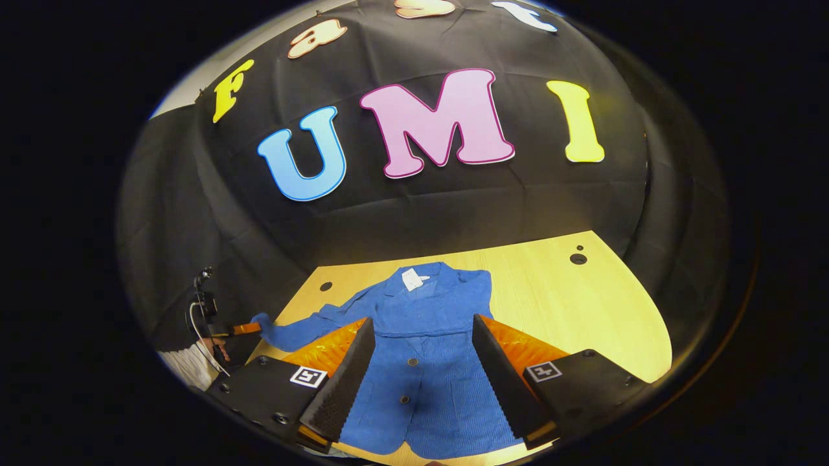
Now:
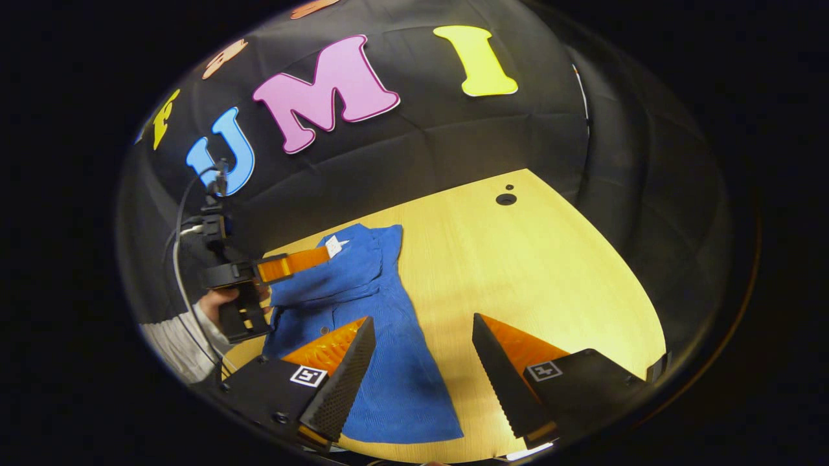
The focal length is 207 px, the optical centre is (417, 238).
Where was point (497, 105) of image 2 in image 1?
[586, 170]
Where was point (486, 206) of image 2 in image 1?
[562, 264]
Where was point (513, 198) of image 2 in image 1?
[584, 258]
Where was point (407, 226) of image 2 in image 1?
[493, 273]
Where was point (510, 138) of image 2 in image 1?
[587, 203]
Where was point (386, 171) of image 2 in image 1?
[480, 216]
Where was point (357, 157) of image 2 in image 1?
[458, 198]
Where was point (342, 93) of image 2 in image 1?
[463, 130]
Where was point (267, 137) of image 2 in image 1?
[366, 152]
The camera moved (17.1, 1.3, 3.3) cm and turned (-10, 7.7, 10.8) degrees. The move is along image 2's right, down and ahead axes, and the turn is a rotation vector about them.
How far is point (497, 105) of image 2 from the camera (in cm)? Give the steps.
Match in image 1: (586, 170)
Lens distortion: too large to triangulate
Estimated depth ~ 40.0 cm
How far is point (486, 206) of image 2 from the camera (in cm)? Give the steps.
Match in image 1: (562, 264)
Lens distortion: too large to triangulate
Estimated depth ~ 49.5 cm
